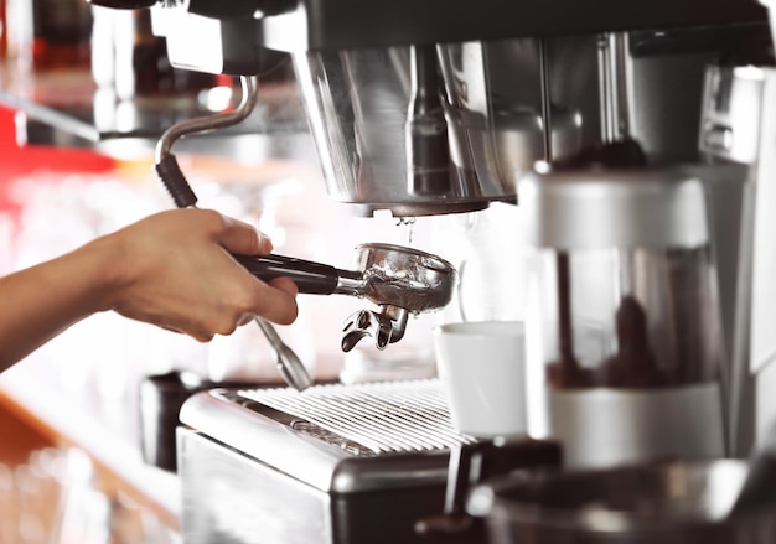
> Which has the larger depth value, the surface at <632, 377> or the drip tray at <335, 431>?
the drip tray at <335, 431>
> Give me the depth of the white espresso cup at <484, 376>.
1.50 m
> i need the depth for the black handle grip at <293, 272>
1.57 m
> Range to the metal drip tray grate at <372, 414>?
1.65 m
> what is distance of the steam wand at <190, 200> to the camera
1.68 m
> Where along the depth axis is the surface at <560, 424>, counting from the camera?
1.29 m
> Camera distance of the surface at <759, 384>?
1.35 m
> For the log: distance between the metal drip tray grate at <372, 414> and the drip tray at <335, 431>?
0.07 m
